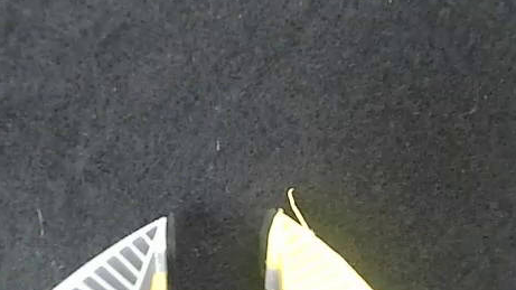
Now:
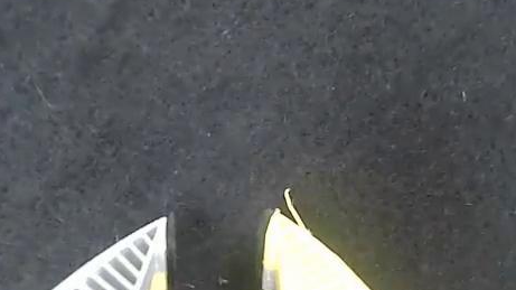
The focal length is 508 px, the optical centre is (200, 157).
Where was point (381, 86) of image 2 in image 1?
[292, 4]
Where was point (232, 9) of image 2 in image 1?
out of view
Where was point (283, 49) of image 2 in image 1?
out of view
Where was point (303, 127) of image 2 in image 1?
[216, 63]
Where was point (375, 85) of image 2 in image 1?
[286, 4]
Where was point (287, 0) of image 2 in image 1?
out of view
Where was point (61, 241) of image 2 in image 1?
out of view
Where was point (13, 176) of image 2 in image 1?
out of view
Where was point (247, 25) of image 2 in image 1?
out of view
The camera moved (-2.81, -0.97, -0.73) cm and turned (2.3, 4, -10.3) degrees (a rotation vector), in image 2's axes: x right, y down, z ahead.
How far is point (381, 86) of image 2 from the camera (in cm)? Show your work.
In image 1: (292, 4)
Lens distortion: small
Without the rotation = (292, 4) rotated by (-2.3, -4, 10.3) degrees = (279, 43)
Parallax in x = 279 - 381 = -102 px
Pixels from centre = 279 - 200 = 79 px
Depth = (focal length × move right - pixels from centre × move ahead) / parallax = (508 × (-2.81) - 79 × (-0.73)) / (-102) = (-1427.48 - (-57.67)) / (-102) = -1369.81 / (-102) = 13.4 cm
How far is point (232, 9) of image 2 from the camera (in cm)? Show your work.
In image 1: out of view, so can't triangulate
Depth ≈ 12.7 cm
